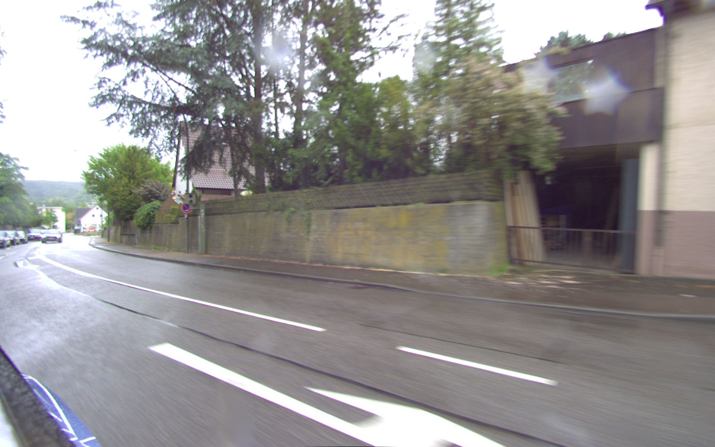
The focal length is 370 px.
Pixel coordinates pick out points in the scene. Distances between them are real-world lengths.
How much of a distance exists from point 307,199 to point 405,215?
14.7ft

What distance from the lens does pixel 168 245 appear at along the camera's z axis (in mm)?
22929

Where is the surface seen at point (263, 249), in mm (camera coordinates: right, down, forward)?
(-3779, 1114, 15924)

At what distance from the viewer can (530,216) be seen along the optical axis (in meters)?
11.2

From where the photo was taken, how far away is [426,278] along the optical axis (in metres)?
10.3

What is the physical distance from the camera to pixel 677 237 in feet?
27.9

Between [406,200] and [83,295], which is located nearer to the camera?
[83,295]

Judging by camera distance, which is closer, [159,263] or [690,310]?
[690,310]

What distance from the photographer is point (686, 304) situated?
8.36 m

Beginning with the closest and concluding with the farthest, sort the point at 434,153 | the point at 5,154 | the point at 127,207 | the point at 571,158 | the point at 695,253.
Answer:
the point at 695,253
the point at 434,153
the point at 571,158
the point at 127,207
the point at 5,154

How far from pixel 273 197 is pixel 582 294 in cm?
1163

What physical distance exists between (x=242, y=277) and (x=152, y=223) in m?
17.1

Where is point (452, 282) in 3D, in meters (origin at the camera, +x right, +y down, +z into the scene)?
(2.76, 1.62, 10.22)

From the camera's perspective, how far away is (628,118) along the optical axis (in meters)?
9.00

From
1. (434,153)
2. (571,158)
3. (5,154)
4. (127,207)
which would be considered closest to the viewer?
(434,153)

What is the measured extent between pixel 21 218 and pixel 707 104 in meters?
71.3

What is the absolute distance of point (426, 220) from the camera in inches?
431

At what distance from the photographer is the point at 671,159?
28.0 ft

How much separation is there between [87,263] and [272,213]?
8.71m

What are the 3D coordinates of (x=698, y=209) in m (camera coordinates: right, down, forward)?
(7.68, -0.27, 8.24)

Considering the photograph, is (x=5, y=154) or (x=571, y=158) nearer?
(x=571, y=158)

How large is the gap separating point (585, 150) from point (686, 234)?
10.8ft

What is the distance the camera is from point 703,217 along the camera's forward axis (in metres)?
8.18
